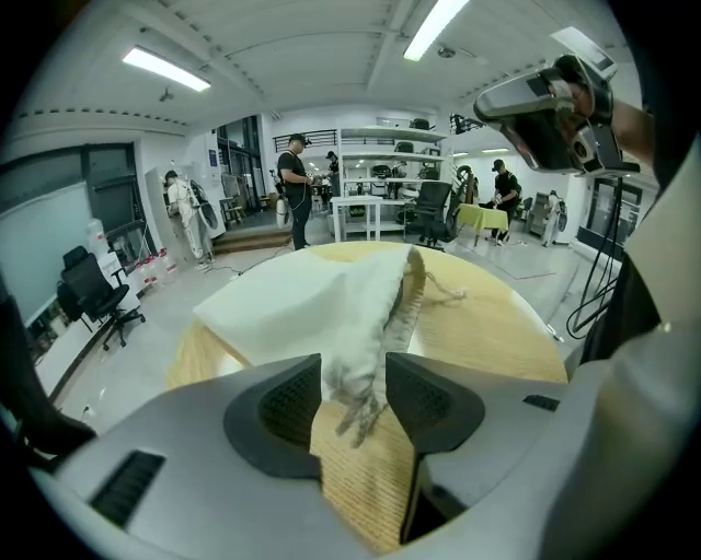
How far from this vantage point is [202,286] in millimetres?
1771

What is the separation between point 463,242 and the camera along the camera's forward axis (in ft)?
8.850

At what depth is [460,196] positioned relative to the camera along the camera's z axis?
4.987ft

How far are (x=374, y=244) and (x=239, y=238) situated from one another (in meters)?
3.608

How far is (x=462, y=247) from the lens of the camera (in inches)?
97.16

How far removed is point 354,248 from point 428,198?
7.463ft

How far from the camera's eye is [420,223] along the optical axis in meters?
1.769

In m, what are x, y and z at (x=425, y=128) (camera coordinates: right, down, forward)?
(1.306, -2.618, 2.210)

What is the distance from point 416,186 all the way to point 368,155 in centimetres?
113.0

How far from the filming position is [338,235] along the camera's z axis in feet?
6.704

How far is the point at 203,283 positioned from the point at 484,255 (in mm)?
4156

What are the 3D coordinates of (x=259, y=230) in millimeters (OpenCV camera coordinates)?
(-2071, -1025, 3361)

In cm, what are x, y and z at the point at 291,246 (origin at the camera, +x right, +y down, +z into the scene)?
(-107.7, -52.9, 286.7)

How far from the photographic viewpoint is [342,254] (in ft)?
1.547

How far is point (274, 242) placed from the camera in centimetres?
293.9

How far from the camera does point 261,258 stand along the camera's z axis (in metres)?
2.453
